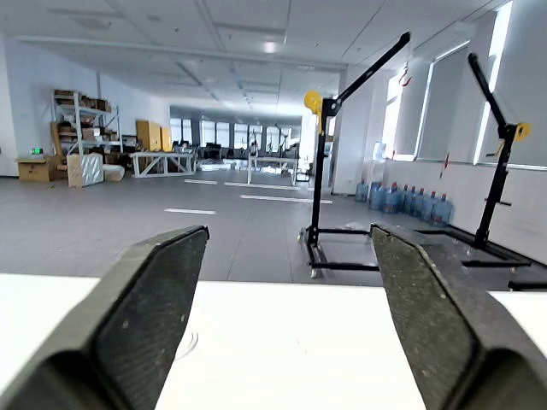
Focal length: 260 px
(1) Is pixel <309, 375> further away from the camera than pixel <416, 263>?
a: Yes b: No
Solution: a: Yes
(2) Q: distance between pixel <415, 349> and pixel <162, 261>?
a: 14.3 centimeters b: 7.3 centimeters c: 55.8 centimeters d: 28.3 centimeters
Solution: b: 7.3 centimeters
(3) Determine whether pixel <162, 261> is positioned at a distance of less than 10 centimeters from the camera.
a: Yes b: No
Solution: a: Yes
